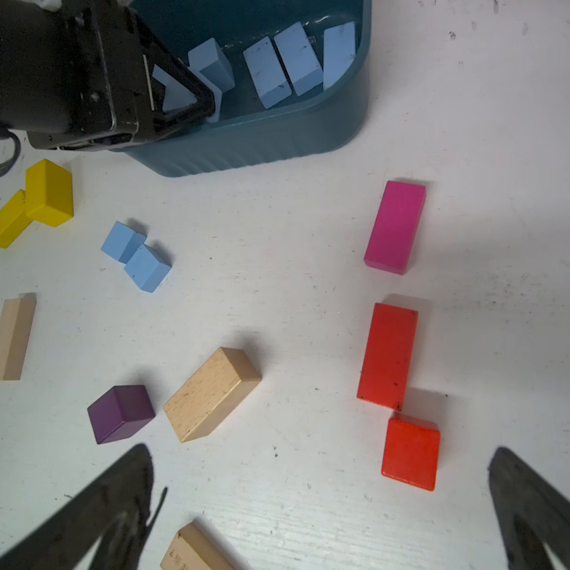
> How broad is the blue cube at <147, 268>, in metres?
Approximately 0.035 m
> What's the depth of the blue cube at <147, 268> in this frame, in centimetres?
Approximately 28.2 cm
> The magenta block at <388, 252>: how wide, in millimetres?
Approximately 30 mm
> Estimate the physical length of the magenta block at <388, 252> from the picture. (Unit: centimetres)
Approximately 6.2 cm
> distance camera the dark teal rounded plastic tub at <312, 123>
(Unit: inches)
Approximately 9.2 in
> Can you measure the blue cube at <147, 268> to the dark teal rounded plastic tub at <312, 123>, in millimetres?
Approximately 182 mm
